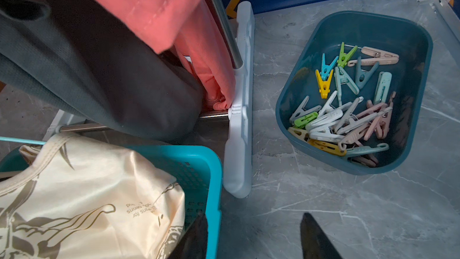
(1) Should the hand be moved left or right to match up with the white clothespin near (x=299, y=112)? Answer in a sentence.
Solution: From the hand's current position, the white clothespin near (x=299, y=112) is to the right.
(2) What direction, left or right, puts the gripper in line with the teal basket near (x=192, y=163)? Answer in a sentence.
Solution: To line up with the teal basket near (x=192, y=163), the gripper must shift left.
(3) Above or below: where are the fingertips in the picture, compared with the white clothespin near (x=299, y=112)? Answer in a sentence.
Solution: In the picture, the fingertips are below the white clothespin near (x=299, y=112).
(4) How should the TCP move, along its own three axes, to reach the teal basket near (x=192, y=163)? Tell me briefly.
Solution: Go 7.7 cm left, 7.3 cm down and 12.6 cm forward.
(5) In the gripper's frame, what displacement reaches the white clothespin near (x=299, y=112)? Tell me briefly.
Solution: Shift 7.3 cm right, 5.9 cm down and 23.0 cm forward.
